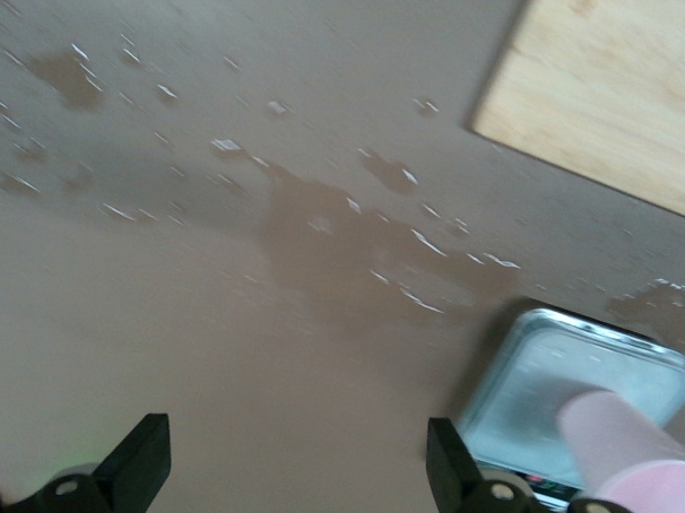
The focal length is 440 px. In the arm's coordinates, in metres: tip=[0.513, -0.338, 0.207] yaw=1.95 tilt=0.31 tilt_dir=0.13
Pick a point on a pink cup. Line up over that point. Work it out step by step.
Pink cup: pixel (631, 463)
Spot straight below the gripper: (334, 252)
Error right in the picture ≈ 0.200 m
Error up in the picture ≈ -0.103 m
Picture right, in the arm's axes = (cos(yaw), sin(yaw)) = (cos(1.95), sin(1.95)) = (-0.370, 0.929)
Picture up, in the arm's axes = (-sin(yaw), cos(yaw)) = (-0.929, -0.370)
Move = error right × picture right + error up × picture up = 0.200 × (-0.370, 0.929) + (-0.103) × (-0.929, -0.370) = (0.022, 0.224) m
New position = tip + move = (0.513, -0.338) + (0.022, 0.224) = (0.535, -0.114) m
Distance to move = √(0.022² + 0.224²) = 0.225 m
Already lined up (within 0.02 m)? 0.225 ≥ 0.02, so no
